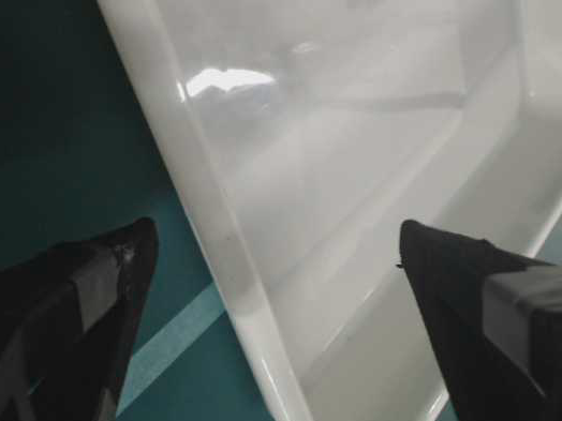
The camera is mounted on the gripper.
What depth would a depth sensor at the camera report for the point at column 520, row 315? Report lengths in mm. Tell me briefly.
That's 106 mm.

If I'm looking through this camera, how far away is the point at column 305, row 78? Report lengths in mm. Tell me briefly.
Maybe 209 mm.

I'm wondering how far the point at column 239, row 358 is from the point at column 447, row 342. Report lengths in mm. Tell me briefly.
Approximately 83 mm.

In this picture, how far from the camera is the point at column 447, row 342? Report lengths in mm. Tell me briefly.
Depth: 139 mm.

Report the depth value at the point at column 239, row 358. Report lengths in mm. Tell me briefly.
The camera is 205 mm from the point at column 239, row 358.

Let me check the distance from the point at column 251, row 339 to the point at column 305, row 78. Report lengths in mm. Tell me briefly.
The distance is about 84 mm.

